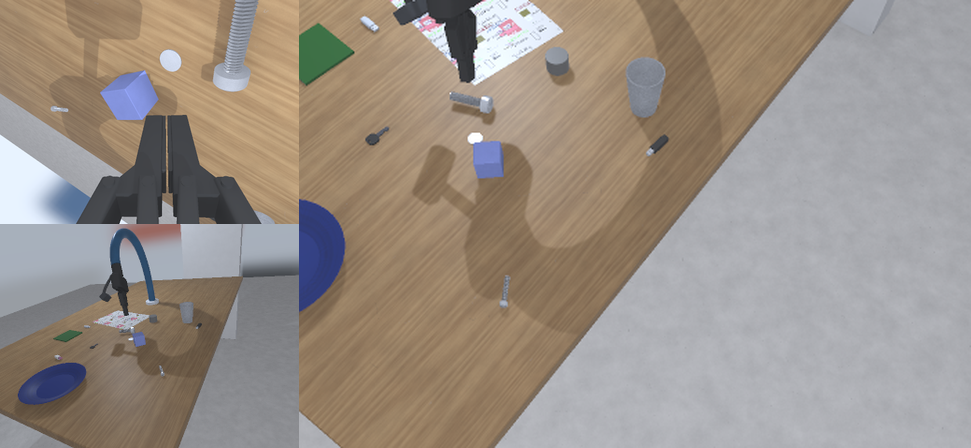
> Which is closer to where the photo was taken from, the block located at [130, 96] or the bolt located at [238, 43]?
bolt
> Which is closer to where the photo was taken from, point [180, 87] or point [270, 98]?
point [270, 98]
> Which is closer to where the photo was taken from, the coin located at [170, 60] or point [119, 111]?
coin located at [170, 60]
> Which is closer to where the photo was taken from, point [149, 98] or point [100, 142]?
point [149, 98]
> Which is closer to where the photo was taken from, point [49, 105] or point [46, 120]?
point [49, 105]
